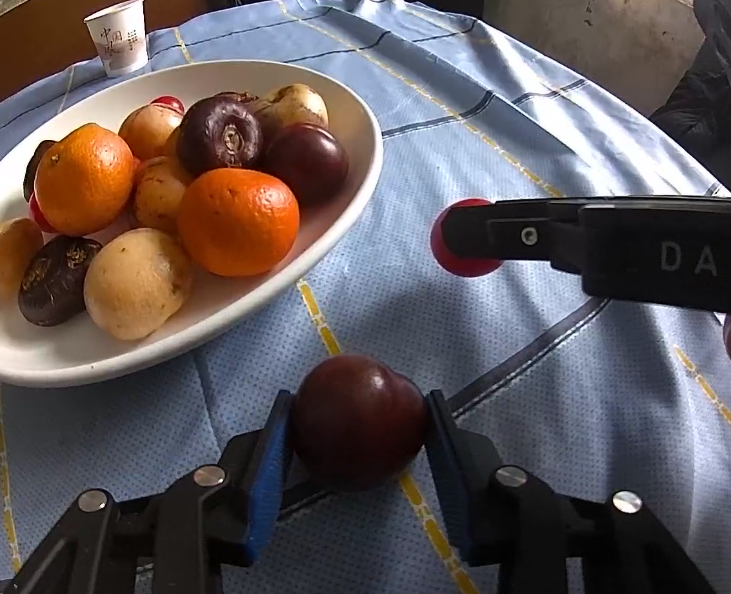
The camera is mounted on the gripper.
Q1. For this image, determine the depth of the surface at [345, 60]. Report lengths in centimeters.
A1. 32.6 centimetres

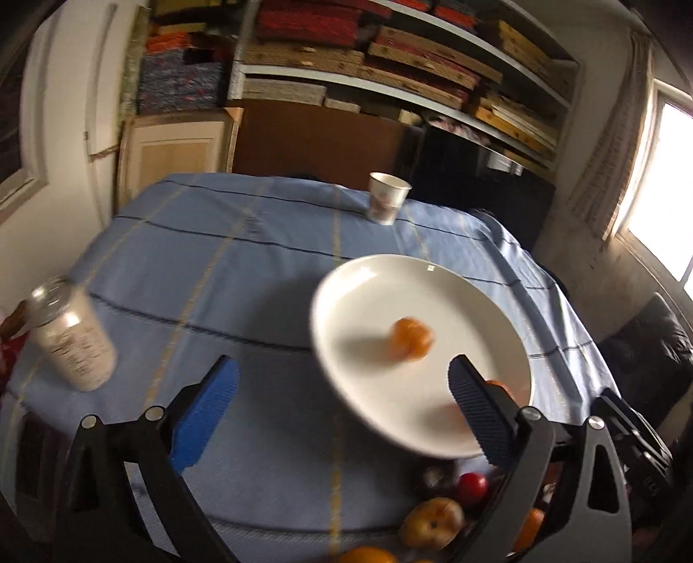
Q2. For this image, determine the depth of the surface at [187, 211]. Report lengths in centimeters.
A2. 38.2 centimetres

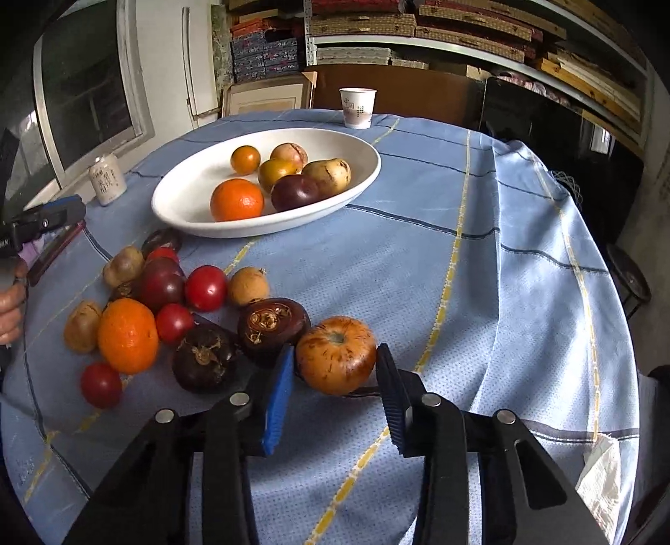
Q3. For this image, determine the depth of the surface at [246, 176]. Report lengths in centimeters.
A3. 28.5 centimetres

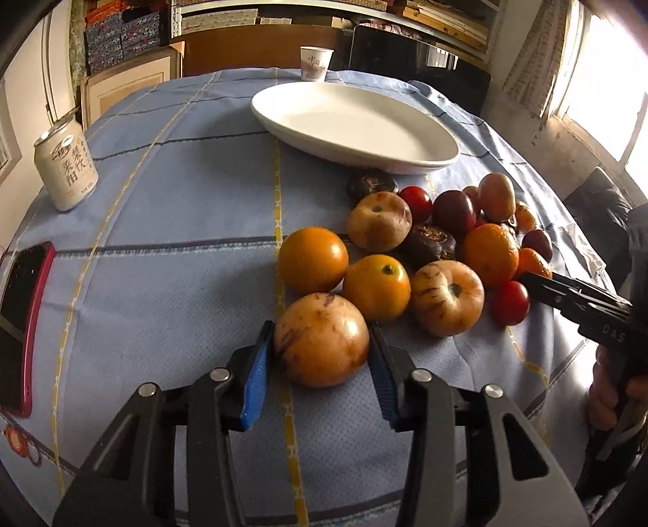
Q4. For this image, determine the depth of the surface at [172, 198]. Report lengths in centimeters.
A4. 18.0 centimetres

